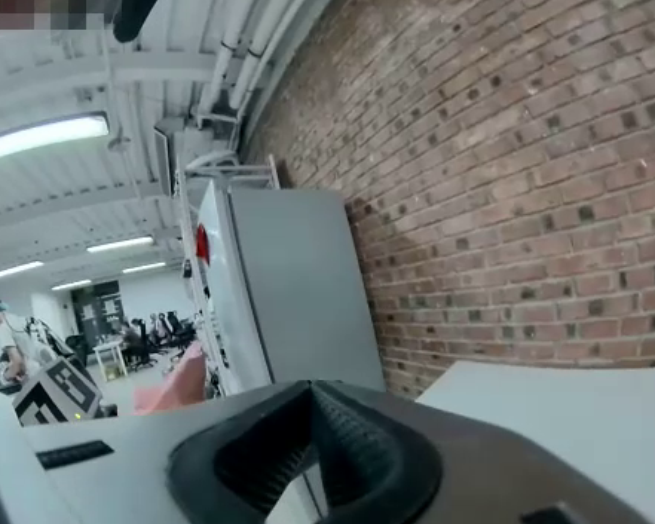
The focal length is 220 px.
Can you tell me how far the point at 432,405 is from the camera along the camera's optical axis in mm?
526

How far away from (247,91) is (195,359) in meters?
1.81

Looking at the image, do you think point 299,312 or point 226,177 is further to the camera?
point 226,177

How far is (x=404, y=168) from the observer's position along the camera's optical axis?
0.78 metres

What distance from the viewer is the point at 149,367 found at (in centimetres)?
418.3

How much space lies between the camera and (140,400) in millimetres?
1108

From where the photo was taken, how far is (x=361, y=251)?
1033 mm

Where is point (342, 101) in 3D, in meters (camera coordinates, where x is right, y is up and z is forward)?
(0.078, 0.756, 0.941)

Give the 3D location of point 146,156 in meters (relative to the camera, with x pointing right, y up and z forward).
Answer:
(-2.056, 1.248, 2.006)

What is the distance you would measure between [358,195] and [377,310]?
53.2cm

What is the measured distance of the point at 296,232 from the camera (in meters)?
0.80

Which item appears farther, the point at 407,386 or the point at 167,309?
the point at 167,309

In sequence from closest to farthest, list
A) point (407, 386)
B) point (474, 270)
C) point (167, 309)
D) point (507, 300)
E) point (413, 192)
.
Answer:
point (507, 300)
point (474, 270)
point (413, 192)
point (407, 386)
point (167, 309)

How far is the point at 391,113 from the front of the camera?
767 millimetres

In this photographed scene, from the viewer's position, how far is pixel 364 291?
37.58 inches

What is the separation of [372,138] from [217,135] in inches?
62.64

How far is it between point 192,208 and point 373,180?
96.8 centimetres
